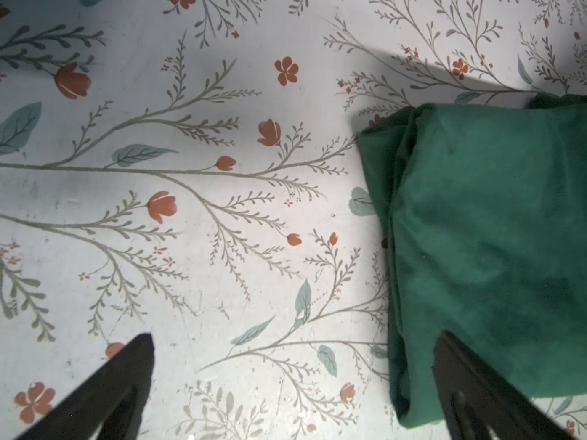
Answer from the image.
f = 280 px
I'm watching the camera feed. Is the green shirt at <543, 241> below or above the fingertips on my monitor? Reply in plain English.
The green shirt at <543, 241> appears above the fingertips in the image.
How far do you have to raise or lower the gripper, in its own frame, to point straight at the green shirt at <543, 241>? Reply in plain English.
It's 43 millimeters down in the gripper's frame.
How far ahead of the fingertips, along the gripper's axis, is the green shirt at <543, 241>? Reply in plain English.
Around 112 millimeters forward.
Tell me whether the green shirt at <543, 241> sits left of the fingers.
no
